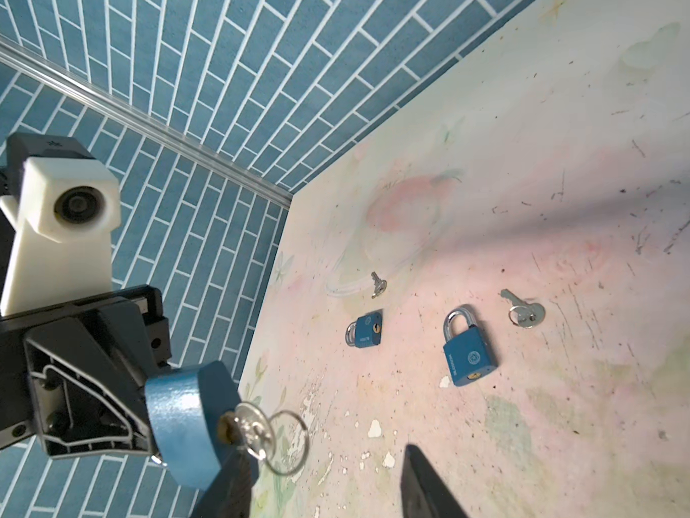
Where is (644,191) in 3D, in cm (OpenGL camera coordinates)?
(20.0, 4.3, -24.8)

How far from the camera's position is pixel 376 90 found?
575 mm

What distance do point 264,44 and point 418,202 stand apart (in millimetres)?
347

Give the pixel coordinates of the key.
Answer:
(246, 426)

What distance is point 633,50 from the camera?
0.961ft

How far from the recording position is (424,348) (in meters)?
0.352

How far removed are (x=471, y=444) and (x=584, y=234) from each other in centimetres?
17.3

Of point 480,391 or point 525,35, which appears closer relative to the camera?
point 480,391

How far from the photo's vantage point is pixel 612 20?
318mm

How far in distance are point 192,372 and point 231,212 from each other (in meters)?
0.802

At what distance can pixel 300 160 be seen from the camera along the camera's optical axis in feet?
2.621

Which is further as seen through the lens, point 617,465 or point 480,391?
point 480,391

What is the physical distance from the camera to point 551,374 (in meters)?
0.249

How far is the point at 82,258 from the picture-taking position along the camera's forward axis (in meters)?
0.158

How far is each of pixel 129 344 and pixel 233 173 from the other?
78.3 cm

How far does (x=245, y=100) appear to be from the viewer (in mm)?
658

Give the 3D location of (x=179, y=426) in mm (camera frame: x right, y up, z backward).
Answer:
(-58, -54, -112)

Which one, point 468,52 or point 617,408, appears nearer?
point 617,408
